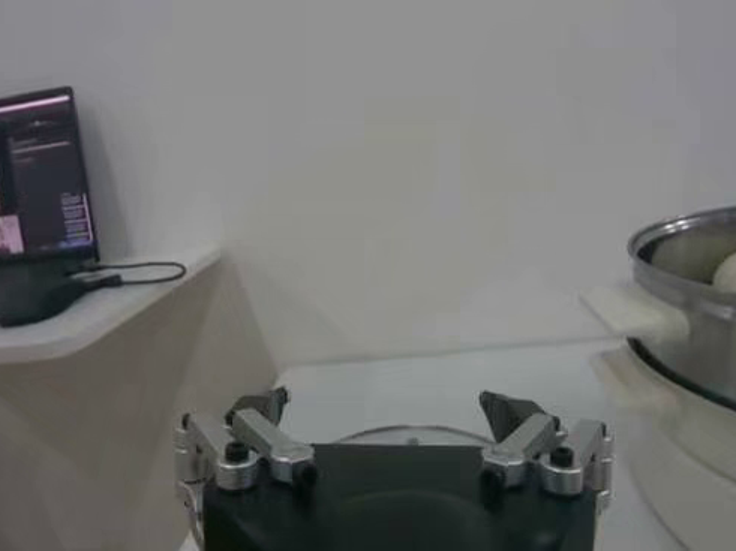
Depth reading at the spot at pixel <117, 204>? 74.2 centimetres.
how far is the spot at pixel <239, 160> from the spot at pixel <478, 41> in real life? 35.9 centimetres.
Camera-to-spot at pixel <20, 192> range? 71.0 centimetres.
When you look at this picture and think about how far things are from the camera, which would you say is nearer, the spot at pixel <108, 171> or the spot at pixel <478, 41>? The spot at pixel <478, 41>.
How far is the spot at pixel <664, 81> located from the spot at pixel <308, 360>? 61.5 centimetres.
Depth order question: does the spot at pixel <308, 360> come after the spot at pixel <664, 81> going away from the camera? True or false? True.
